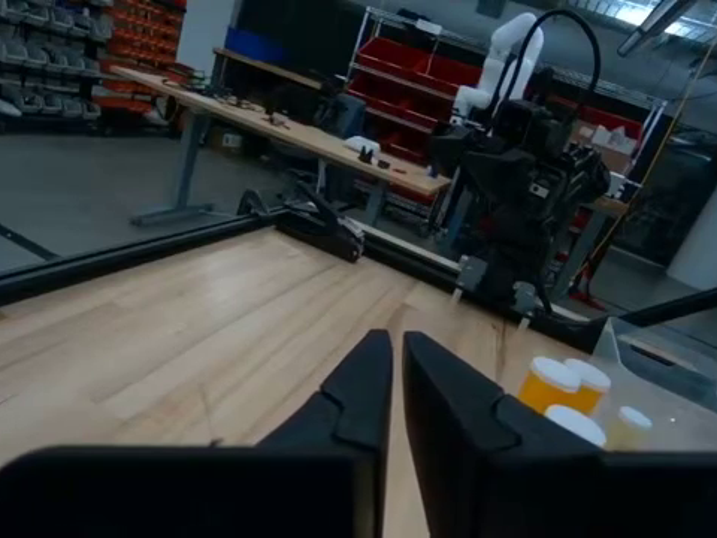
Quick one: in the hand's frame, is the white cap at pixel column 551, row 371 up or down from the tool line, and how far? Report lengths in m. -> down: 0.18
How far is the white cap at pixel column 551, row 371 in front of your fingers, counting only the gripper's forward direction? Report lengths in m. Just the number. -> 0.29
